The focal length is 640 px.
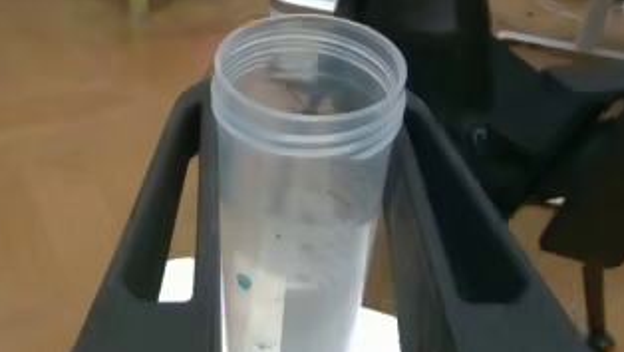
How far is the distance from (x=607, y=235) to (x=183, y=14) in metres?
1.75

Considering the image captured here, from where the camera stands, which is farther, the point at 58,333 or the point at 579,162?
the point at 58,333

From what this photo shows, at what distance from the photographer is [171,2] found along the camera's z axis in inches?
93.61

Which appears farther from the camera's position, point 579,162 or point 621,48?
point 621,48

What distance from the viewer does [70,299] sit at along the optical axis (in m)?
1.25

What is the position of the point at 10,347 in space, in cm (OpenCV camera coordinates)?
(-55.6, 31.6, 115.3)

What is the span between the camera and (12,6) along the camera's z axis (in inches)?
86.83

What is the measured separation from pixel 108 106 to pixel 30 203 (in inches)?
17.38

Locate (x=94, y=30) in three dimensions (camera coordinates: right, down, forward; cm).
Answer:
(-75.8, -50.3, 213.7)

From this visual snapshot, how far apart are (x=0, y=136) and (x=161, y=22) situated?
0.81 metres

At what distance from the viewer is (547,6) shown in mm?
2757

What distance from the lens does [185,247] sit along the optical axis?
1.41 meters

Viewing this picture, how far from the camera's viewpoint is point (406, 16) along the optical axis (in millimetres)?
974

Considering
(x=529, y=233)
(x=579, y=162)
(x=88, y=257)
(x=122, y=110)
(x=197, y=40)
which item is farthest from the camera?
(x=197, y=40)

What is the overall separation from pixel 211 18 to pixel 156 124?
704 mm

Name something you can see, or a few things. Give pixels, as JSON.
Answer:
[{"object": "emptied test tube", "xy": [303, 221]}]

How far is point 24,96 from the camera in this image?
1.78m

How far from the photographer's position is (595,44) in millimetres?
2395
